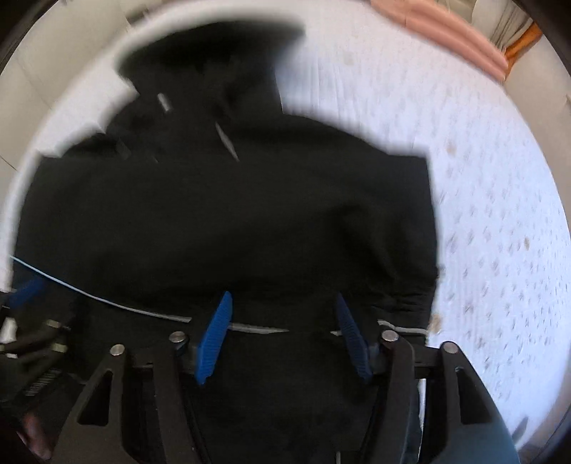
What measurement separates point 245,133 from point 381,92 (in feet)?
0.746

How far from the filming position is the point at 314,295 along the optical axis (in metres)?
0.135

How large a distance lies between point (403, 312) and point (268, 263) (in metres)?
0.097

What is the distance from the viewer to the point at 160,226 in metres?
0.130

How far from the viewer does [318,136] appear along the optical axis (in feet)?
0.526

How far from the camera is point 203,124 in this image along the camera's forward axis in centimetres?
16.6

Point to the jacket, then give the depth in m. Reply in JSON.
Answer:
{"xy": [231, 221], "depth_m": 0.132}

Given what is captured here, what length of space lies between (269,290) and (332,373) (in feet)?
0.218

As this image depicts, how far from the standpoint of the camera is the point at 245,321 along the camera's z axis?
12.7 centimetres

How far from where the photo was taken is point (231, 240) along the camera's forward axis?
0.132m

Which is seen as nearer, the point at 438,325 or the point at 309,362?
the point at 309,362

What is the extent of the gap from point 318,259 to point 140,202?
133 millimetres

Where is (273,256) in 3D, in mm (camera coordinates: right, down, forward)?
(-7, 11, 136)

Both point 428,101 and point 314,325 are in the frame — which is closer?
point 314,325

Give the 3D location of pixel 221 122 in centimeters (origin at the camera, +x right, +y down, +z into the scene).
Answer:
(-5.5, -10.0, 16.5)

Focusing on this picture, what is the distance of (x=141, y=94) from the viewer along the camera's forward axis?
0.182 meters

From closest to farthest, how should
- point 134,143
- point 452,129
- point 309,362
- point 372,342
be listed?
point 372,342 < point 309,362 < point 134,143 < point 452,129

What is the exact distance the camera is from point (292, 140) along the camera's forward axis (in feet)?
0.527
